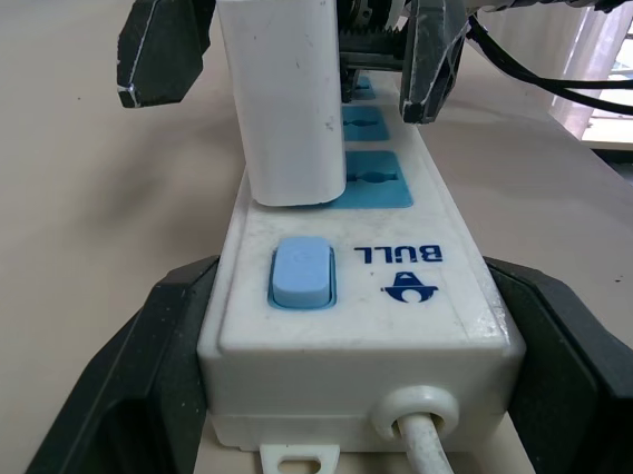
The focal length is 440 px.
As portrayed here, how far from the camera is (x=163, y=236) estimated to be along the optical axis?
15.9 centimetres

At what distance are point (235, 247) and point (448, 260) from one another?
0.046 metres

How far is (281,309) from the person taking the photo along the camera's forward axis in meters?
0.082

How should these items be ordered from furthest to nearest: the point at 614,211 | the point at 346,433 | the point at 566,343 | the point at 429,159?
the point at 614,211
the point at 429,159
the point at 346,433
the point at 566,343

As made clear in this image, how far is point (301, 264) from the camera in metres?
0.087

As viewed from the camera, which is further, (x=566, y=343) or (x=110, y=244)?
(x=110, y=244)

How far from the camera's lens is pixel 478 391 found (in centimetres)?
8.1

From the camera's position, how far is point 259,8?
0.081m

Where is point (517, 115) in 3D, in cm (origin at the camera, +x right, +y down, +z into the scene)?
(12.3, -7.5, 27.1)

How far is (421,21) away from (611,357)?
0.077m

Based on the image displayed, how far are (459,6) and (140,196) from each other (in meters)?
0.136

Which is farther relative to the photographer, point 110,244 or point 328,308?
point 110,244

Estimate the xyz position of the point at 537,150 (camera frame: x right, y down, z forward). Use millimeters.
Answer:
(117, -46, 235)

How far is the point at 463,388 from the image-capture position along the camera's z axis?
8.0 centimetres

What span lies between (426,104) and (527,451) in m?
0.070

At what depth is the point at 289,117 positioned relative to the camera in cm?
9.6

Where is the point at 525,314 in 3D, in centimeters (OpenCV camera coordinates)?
(3.7, 1.4, 7.9)

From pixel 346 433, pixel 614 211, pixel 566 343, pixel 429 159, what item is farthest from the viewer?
pixel 614 211

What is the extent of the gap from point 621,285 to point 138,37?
0.534 ft

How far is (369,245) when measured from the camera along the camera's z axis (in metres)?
0.097

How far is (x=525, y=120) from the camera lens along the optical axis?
26.4 centimetres

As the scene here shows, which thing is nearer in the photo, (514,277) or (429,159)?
(514,277)

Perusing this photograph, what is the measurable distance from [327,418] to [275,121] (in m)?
0.063
